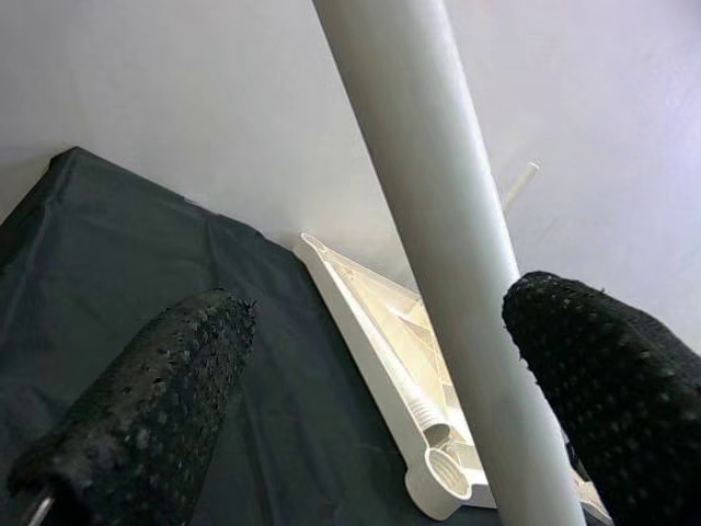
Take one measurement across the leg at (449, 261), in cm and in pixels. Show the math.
Physical size ≈ 3.0 cm
Edge pixels: (414, 275), (510, 240)
Size in the image = √((510 − 414)² + (275 − 240)²) = 102 px
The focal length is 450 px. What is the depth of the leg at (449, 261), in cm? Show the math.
Depth = focal length × physical size ÷ size in the image = 450 × 3.0 ÷ 102 = 13.2 cm
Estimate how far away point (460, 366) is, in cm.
13.1
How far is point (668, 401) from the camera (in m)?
0.060
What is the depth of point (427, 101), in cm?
11.7
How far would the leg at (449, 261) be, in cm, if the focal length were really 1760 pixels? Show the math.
Depth = focal length × physical size ÷ size in the image = 1760 × 3.0 ÷ 102 = 51.8 cm
